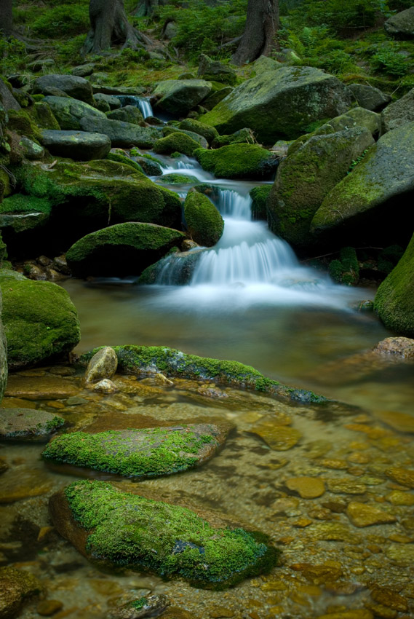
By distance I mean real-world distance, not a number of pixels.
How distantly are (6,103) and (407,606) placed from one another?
12.1m

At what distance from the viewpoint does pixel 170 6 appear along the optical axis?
31531 mm

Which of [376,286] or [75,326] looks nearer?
[75,326]

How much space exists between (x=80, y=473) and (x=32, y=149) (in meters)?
9.11

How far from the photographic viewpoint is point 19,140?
33.2 feet

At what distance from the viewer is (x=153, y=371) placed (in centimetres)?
484

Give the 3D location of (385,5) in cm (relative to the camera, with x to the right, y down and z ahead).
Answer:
(856, -1453, 2225)

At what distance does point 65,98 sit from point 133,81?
428 inches

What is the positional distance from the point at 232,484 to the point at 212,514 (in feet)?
1.17

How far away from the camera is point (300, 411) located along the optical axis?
13.1 ft

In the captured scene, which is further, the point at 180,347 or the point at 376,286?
the point at 376,286

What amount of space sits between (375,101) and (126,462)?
1555 cm

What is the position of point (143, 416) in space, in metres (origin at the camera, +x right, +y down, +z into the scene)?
(-0.51, 0.86, 3.77)

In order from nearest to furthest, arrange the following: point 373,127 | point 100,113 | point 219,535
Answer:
point 219,535, point 373,127, point 100,113

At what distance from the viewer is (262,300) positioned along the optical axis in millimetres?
8492

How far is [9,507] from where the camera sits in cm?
253

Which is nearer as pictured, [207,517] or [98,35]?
[207,517]

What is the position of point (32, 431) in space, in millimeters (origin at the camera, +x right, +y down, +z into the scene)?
(-1259, 879, 3354)

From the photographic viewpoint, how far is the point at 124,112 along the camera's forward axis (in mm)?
16547

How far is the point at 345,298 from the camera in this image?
8.28 metres

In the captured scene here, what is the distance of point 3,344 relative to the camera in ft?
8.74

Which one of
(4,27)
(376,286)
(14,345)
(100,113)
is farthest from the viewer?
(4,27)

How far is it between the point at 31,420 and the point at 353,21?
2567 cm
